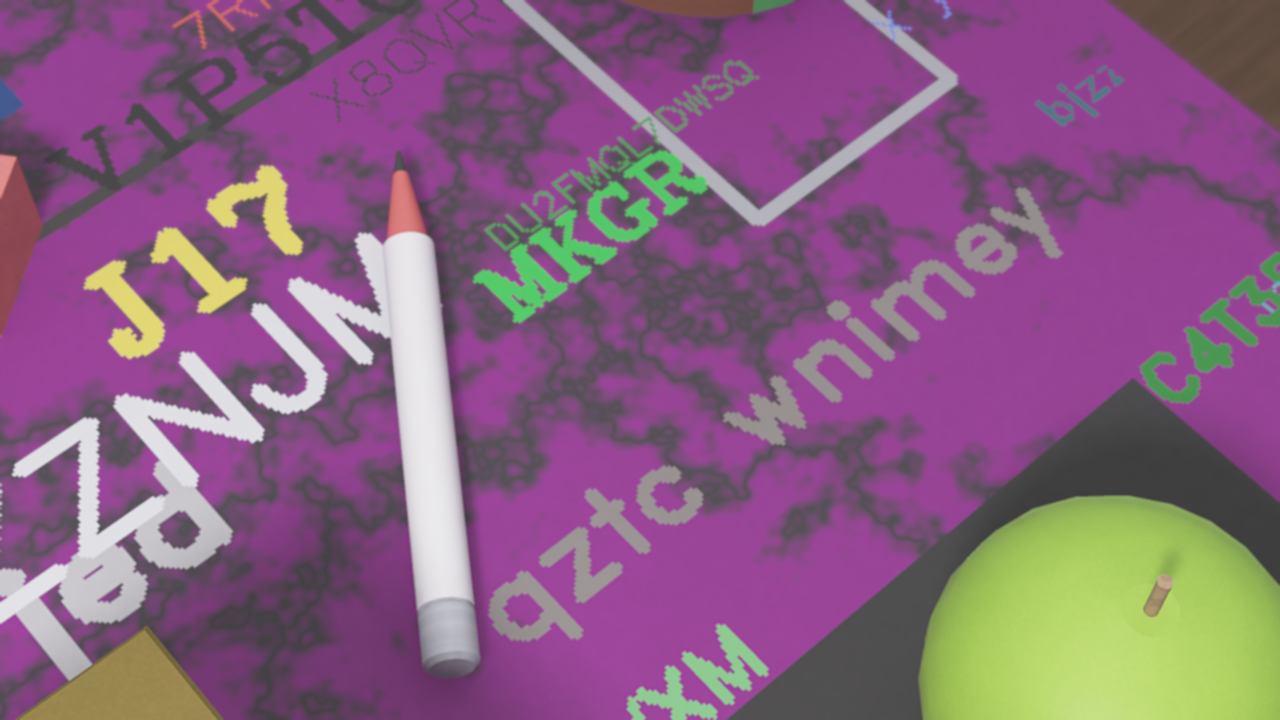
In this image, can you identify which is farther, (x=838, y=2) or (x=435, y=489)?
(x=838, y=2)

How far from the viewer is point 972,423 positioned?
0.42 m

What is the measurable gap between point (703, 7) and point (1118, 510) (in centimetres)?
16.9

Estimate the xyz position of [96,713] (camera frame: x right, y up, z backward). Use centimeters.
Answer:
(-7.7, -5.0, -29.8)

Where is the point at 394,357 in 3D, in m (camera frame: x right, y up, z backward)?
(-0.049, 0.000, -0.417)

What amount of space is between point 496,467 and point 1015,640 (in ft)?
0.39

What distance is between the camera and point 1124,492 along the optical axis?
1.348ft

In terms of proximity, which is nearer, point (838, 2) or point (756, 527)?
point (756, 527)

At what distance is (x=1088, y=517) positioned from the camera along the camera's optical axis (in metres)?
0.35

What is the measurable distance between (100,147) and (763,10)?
14.8 cm

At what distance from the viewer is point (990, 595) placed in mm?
343

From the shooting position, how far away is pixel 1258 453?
416mm

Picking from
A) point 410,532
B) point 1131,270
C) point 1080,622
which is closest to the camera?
point 1080,622

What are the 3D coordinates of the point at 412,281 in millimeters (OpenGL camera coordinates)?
(-46, 16, -422)

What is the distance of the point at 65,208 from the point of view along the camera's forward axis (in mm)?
444

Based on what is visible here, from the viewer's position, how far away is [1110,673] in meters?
0.33

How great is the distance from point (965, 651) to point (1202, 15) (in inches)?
49.32

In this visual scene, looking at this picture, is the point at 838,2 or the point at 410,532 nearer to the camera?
the point at 410,532

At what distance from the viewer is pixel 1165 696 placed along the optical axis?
32.6 cm

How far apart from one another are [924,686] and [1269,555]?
3.52 inches

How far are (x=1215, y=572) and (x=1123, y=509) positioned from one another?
0.02m

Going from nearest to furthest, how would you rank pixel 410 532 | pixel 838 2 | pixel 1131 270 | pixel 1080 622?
pixel 1080 622 → pixel 410 532 → pixel 1131 270 → pixel 838 2

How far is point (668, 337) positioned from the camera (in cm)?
42.9
